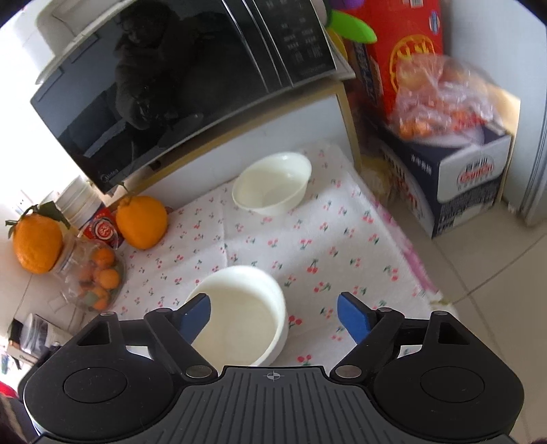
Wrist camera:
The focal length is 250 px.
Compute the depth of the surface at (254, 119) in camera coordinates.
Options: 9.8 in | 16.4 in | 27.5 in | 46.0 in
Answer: 16.4 in
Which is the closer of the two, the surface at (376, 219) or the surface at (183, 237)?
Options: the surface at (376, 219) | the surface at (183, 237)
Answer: the surface at (376, 219)
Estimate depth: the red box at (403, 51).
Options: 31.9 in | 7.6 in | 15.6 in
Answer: 15.6 in
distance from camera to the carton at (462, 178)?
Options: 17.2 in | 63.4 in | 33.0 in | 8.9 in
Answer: 17.2 in
